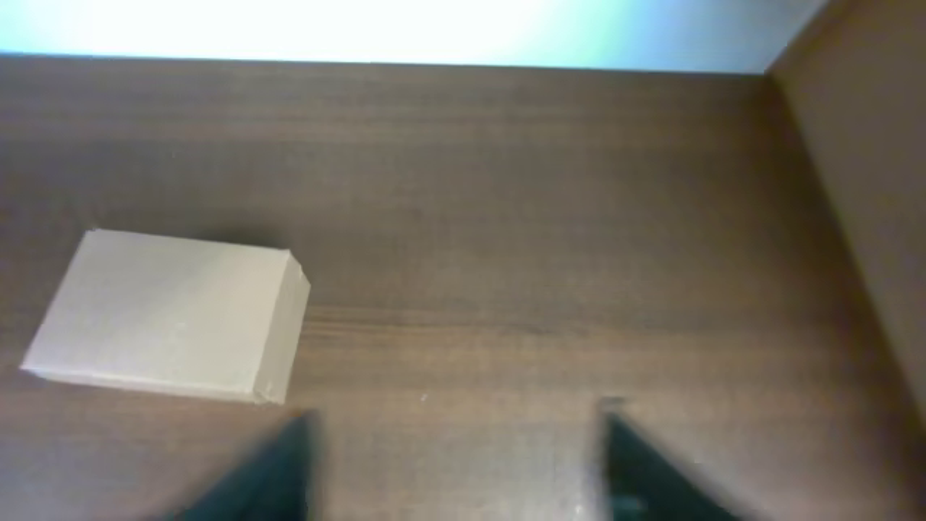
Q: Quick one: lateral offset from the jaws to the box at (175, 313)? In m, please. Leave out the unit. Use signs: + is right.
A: -0.25
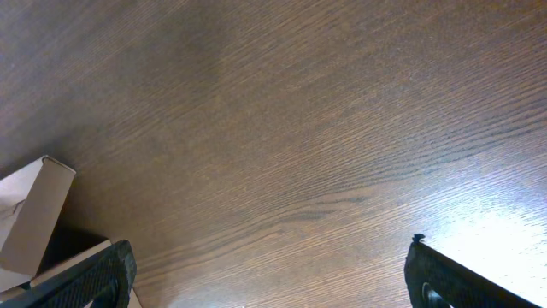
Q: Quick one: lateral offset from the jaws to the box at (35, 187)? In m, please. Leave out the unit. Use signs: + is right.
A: -0.27
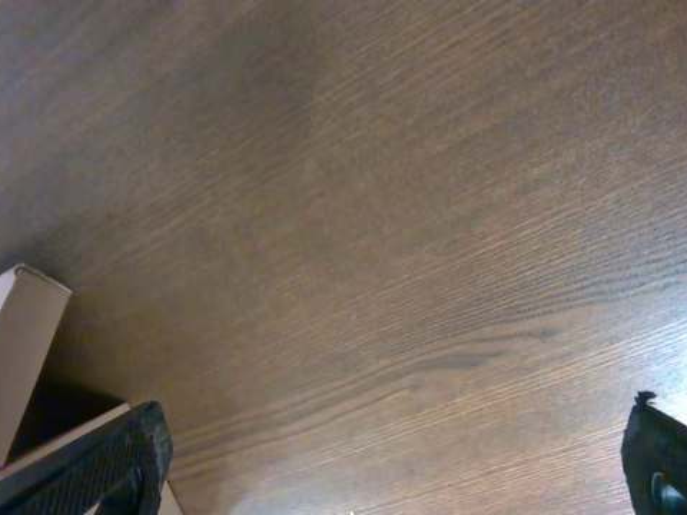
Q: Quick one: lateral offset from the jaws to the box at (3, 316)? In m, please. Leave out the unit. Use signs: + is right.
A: -0.27
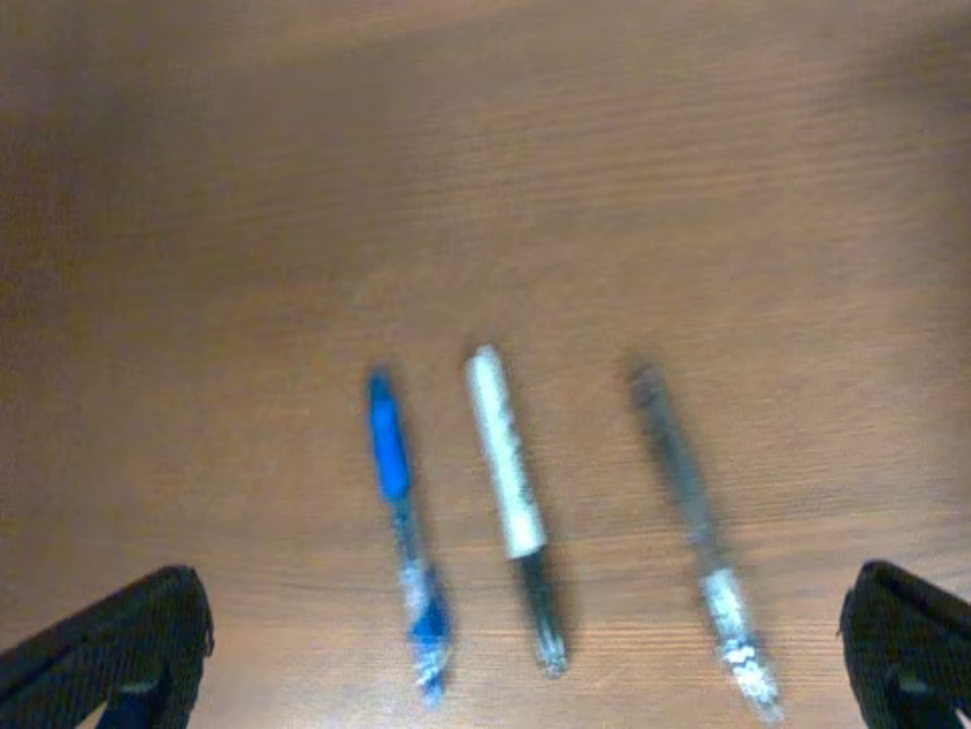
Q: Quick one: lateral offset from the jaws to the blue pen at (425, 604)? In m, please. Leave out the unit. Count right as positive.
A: -0.05
